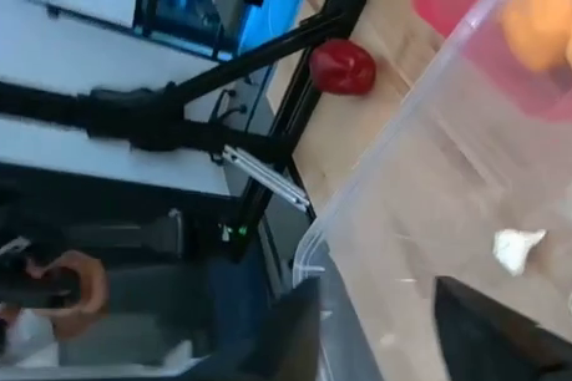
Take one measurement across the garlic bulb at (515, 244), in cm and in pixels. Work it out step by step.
Physical span ≈ 2.5 cm
Edge pixels: (496, 233), (527, 252)
Span in pixels = sqrt((527 - 496)^2 + (252 - 233)^2) = 36 px
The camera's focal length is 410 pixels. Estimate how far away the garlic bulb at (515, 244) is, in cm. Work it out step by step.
Distance from the camera = focal length * physical span / span in pixels = 410 * 2.5 / 36 = 28.5 cm
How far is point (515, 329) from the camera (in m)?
0.07
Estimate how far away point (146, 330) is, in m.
1.91
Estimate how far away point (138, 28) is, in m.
2.94
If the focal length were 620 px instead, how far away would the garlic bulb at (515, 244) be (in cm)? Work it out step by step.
Distance from the camera = focal length * physical span / span in pixels = 620 * 2.5 / 36 = 43.1 cm
